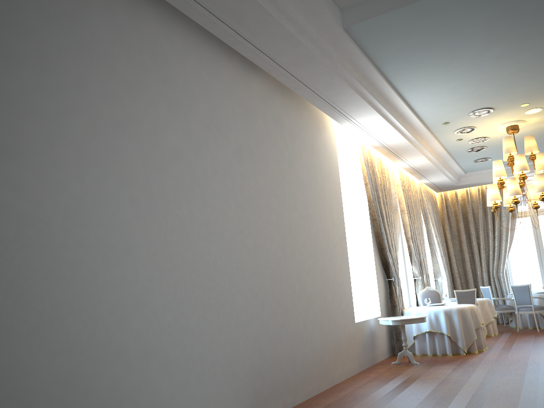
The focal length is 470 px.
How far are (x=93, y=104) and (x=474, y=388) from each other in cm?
538

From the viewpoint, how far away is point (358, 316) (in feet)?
29.9

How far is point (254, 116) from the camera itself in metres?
5.90

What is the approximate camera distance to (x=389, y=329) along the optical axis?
9.18m

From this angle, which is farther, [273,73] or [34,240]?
[273,73]

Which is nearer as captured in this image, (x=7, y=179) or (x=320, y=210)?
(x=7, y=179)

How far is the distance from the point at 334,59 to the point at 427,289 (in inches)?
258

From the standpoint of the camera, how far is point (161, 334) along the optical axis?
393 cm

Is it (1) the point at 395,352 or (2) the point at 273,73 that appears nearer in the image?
(2) the point at 273,73

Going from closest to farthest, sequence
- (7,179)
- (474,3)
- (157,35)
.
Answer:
(7,179), (157,35), (474,3)

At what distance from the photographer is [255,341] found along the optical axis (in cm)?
511

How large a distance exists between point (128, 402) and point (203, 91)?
309cm

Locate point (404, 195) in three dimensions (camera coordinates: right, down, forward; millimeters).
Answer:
(3195, -212, 11403)

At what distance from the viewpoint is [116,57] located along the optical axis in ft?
13.1

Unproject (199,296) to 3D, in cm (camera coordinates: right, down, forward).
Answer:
(-68, 87, 443)

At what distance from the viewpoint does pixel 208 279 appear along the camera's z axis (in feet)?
15.0

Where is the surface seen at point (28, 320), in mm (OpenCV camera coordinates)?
(-1528, 730, 2962)

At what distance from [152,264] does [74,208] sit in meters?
0.85

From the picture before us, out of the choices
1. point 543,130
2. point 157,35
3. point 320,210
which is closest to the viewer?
point 157,35

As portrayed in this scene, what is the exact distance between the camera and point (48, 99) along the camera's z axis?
3.35 metres

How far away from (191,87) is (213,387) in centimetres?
295

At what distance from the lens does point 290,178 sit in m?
6.49

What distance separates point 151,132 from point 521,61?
5464mm
